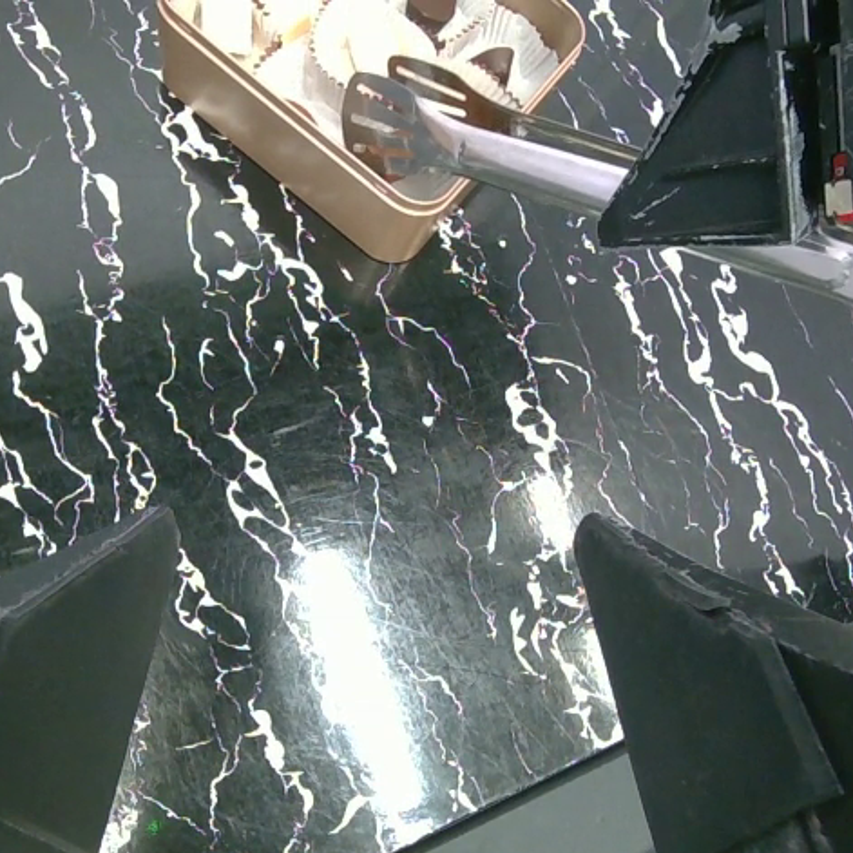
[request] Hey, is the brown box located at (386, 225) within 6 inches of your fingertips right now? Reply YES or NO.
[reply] NO
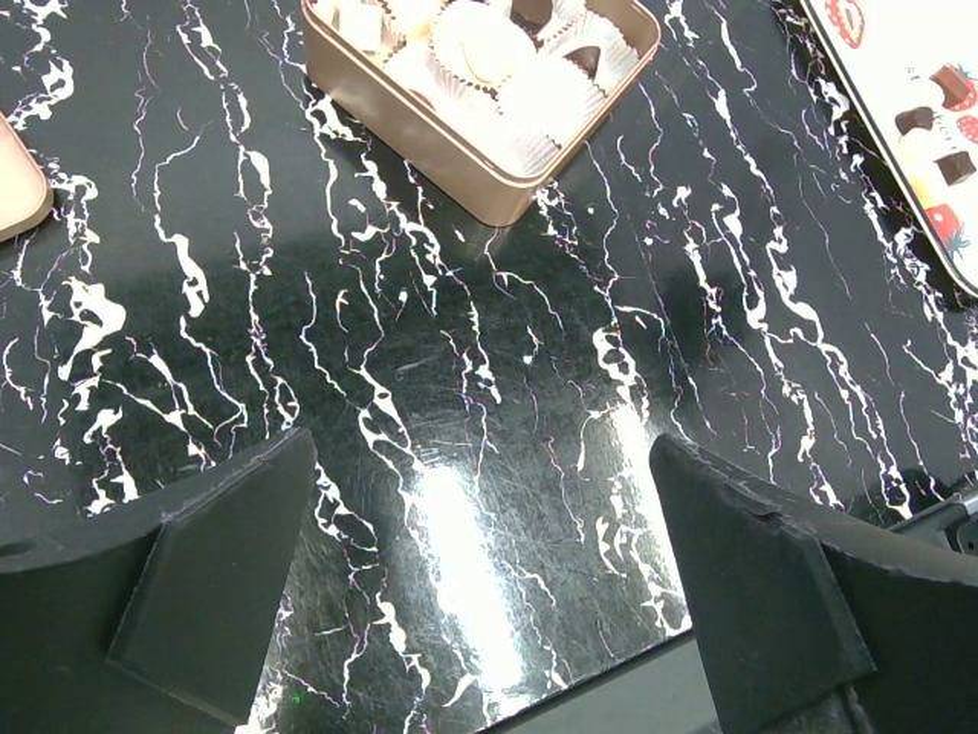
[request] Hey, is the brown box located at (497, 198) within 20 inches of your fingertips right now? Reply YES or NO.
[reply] YES
